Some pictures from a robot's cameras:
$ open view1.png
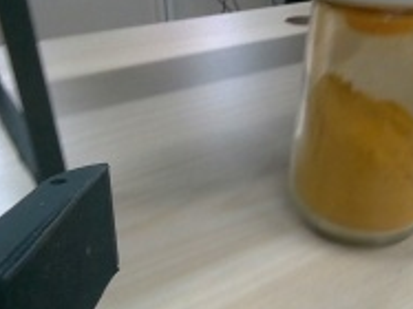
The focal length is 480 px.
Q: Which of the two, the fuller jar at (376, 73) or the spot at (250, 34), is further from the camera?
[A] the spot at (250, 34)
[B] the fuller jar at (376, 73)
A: A
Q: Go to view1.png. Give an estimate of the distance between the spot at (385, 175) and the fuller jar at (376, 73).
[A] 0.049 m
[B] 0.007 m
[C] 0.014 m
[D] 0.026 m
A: A
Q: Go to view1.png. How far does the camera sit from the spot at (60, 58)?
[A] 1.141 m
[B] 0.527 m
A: B
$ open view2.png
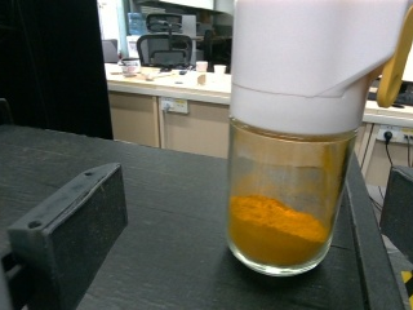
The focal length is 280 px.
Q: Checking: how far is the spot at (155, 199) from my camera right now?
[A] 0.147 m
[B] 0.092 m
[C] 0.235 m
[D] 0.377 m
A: C
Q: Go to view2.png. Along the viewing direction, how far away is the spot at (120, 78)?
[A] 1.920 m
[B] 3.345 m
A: A
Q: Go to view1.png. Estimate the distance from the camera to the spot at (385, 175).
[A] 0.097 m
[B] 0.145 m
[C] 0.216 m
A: C
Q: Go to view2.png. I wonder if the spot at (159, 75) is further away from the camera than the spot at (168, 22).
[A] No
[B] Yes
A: A
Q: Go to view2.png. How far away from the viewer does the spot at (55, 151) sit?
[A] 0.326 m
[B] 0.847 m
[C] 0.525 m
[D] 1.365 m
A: A
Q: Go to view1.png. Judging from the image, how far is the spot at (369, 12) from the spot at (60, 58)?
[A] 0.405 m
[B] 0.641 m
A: A
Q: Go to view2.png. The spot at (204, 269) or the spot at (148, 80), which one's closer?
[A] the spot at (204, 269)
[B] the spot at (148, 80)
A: A
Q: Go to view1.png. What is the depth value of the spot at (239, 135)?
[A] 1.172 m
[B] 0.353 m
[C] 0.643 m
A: B
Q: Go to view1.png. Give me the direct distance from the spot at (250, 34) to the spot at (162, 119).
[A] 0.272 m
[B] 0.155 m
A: A
